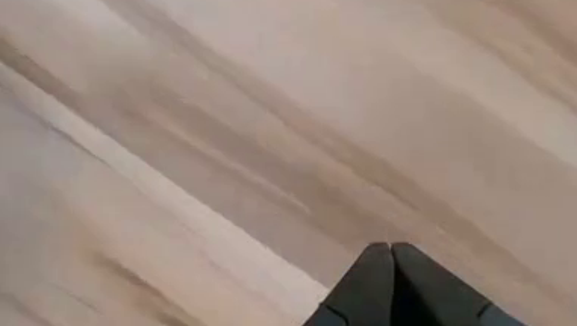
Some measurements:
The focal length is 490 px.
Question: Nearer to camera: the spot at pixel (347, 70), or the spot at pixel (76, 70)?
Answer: the spot at pixel (347, 70)

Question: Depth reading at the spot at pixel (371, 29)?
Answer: roughly 17.8 centimetres

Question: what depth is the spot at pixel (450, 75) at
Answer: roughly 17.0 centimetres

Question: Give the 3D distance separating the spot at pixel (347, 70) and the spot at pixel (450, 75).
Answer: roughly 3.7 centimetres

